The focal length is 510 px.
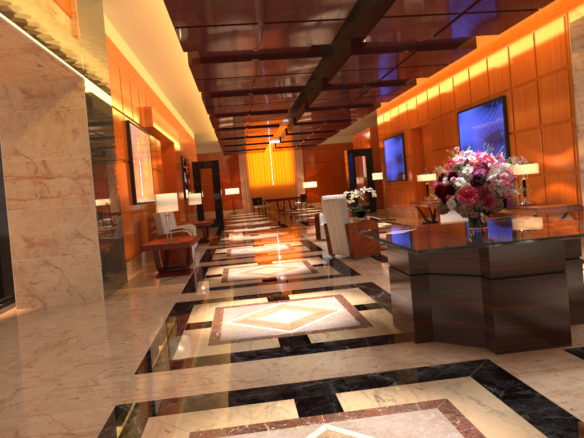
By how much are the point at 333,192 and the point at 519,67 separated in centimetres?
2238

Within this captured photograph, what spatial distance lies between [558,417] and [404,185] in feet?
44.2

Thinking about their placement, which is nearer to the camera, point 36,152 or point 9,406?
point 9,406

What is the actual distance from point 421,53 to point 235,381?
6.99 meters

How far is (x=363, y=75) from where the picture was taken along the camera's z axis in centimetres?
993

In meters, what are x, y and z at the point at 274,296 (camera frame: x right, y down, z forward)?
(-0.19, 1.09, 5.64)

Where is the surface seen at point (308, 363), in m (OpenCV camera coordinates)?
(0.11, 1.11, 3.40)

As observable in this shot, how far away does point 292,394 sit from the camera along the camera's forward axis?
9.54ft

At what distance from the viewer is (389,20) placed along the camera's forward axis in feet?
21.9

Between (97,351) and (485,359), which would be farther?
(97,351)

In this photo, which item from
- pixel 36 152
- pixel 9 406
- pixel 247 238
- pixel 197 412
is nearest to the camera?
pixel 197 412

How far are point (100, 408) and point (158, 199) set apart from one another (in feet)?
16.3

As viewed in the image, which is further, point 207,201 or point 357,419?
point 207,201

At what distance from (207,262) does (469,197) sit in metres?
6.11

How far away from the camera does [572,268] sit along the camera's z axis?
12.2 feet

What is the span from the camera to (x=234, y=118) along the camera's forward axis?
14.2 meters

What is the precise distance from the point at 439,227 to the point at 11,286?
19.7ft

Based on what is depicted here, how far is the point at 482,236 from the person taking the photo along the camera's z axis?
3419 millimetres

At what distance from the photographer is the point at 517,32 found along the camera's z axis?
892 centimetres

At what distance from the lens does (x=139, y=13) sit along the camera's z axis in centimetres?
807

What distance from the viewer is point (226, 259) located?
9.23 metres

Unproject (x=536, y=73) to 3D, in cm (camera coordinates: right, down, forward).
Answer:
(409, -210, 846)

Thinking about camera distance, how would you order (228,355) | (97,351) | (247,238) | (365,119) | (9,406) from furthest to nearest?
(365,119), (247,238), (97,351), (228,355), (9,406)
